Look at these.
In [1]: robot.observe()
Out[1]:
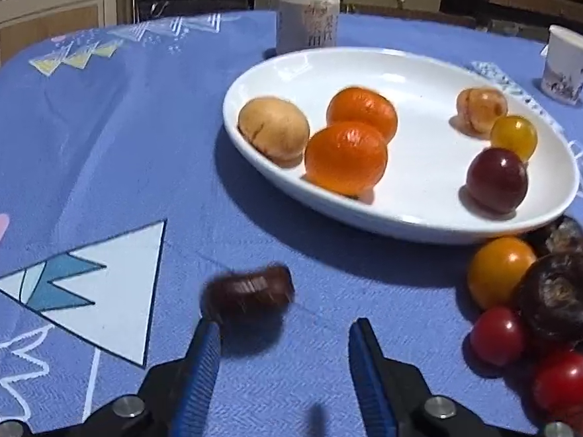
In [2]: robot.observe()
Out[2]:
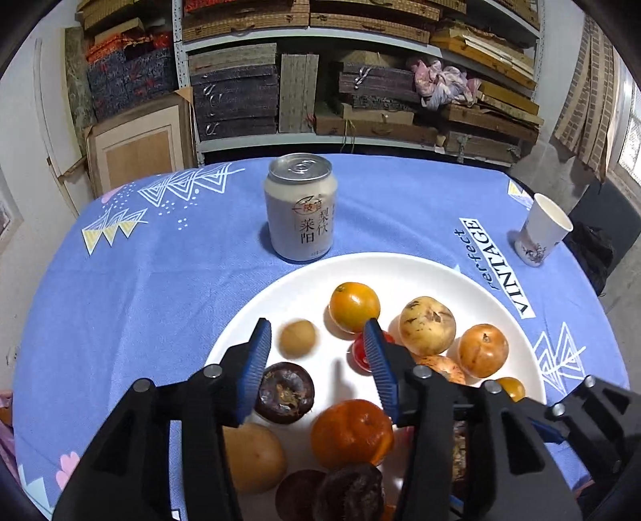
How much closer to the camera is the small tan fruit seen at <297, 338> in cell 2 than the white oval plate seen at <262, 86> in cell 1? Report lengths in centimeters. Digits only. 14.5
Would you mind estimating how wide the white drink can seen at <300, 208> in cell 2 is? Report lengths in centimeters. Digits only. 6.0
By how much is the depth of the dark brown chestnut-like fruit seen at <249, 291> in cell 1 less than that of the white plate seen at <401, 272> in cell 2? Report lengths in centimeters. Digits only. 4.4
